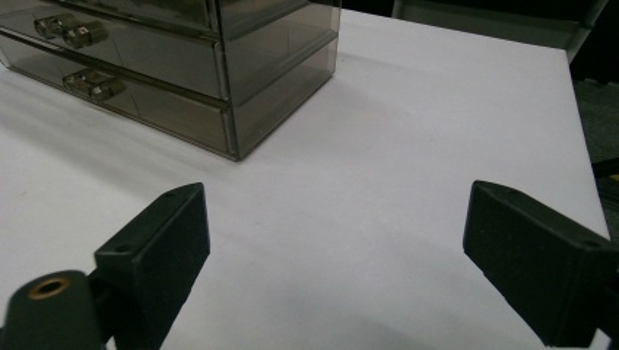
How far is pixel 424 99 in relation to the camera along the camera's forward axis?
0.248 metres

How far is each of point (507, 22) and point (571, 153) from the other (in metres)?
1.554

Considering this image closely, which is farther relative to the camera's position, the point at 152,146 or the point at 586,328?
the point at 152,146

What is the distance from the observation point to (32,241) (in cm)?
14.1

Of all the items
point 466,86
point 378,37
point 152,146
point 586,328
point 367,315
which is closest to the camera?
point 586,328

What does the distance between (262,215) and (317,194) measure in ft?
0.104

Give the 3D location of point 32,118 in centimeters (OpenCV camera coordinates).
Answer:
(-18.3, -3.7, 20.9)

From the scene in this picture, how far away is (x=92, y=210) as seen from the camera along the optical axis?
155 mm

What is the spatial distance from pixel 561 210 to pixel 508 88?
14.2 cm

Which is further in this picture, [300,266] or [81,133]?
[81,133]

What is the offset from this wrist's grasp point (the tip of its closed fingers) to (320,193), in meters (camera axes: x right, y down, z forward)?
(-0.003, 0.003, 0.058)

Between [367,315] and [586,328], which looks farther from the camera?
[367,315]

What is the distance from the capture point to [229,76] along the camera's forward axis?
0.149 meters

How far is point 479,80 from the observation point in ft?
0.908

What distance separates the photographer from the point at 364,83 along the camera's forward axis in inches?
10.33

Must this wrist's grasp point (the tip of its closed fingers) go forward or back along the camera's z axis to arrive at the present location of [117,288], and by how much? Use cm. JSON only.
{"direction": "back", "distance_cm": 5.2}

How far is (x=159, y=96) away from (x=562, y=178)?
0.787 ft

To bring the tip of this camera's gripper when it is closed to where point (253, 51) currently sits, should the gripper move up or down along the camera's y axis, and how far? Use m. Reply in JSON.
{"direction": "up", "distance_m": 0.069}

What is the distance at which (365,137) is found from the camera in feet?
0.683

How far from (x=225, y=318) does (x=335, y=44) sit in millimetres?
212

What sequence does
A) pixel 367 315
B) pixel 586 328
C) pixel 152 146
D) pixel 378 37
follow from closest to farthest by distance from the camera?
pixel 586 328 → pixel 367 315 → pixel 152 146 → pixel 378 37

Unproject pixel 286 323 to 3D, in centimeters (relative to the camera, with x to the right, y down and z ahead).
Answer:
(-0.8, 5.6, 12.0)

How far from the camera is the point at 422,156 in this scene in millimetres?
196

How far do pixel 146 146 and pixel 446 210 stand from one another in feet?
0.577

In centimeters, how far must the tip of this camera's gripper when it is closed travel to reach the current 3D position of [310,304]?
4.7

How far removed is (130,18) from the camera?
157 millimetres

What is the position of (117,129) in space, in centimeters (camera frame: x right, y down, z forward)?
(-12.4, -3.0, 20.4)
